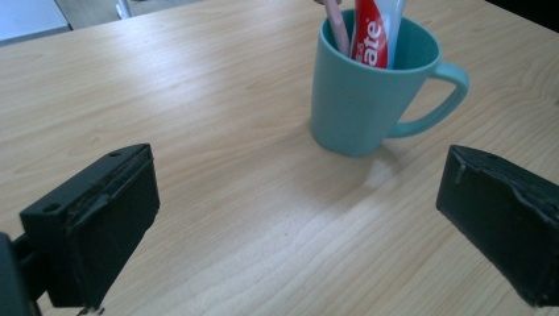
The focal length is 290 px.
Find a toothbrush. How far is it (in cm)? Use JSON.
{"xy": [334, 20], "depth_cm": 21.5}
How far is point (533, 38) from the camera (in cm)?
42.5
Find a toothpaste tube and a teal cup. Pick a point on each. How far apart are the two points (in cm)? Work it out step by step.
Toothpaste tube: at (371, 34), depth ~ 20.5 cm
Teal cup: at (364, 95), depth ~ 20.2 cm
Difference in the image plane ~ 4.5 cm
Depth difference = 20.5 - 20.2 = 0.3 cm
Distance = sqrt(difference in the image plane**2 + depth difference**2) = sqrt(4.5**2 + 0.3**2) = 4.5 cm
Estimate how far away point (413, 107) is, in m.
0.315
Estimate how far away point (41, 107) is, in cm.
27.8
